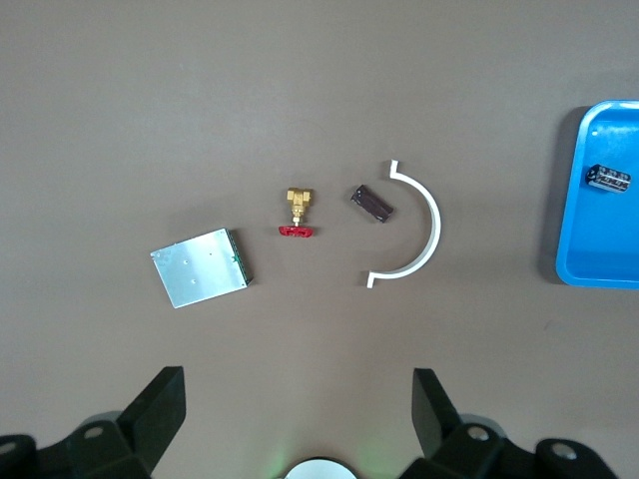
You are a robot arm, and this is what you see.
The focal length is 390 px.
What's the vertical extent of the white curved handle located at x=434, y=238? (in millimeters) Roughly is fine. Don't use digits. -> Twenty-six millimetres.
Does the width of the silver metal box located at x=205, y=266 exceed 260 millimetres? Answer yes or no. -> No.
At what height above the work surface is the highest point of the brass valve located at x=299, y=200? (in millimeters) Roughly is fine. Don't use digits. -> Twenty-eight millimetres.
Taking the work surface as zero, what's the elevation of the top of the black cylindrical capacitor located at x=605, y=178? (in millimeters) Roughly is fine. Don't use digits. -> Thirty-three millimetres.
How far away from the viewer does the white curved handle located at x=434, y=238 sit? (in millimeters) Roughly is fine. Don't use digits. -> Five hundred eighty-two millimetres.
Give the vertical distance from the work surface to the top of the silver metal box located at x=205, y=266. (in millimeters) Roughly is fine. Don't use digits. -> Thirty-seven millimetres.
